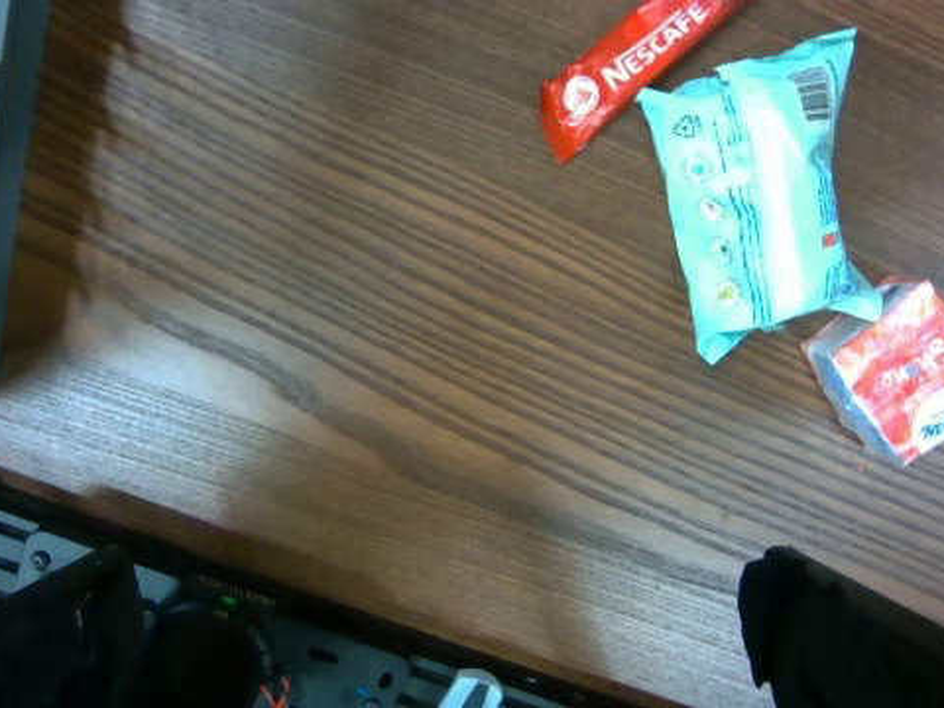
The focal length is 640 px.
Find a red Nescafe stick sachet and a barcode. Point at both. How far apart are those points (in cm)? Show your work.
Red Nescafe stick sachet: at (598, 85), depth ≈ 26.7 cm
Barcode: at (813, 81), depth ≈ 24.5 cm
Gap in the image plane ≈ 7.8 cm
Depth gap = 26.7 − 24.5 = 2.2 cm
Total distance = √(gap in the image plane² + depth gap²) = √(7.8² + 2.2²) = 8.1 cm
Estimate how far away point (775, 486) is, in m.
0.329
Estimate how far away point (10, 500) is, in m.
0.324
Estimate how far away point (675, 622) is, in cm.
35.2
